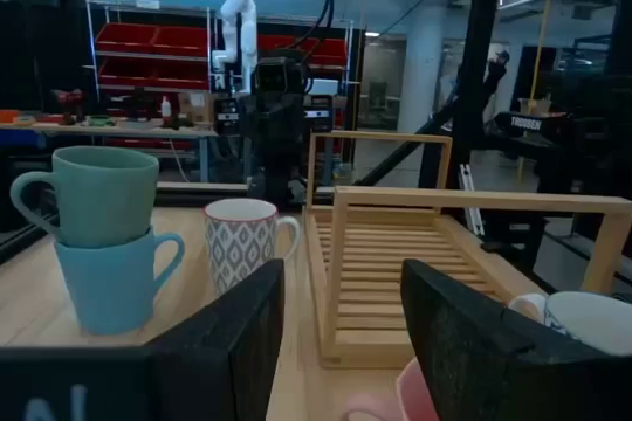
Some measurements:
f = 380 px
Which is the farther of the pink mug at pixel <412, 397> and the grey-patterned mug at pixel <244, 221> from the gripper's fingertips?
The grey-patterned mug
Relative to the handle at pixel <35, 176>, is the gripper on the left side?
No
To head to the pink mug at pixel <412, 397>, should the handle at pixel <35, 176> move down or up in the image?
Down
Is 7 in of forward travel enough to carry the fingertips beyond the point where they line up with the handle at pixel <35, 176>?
No
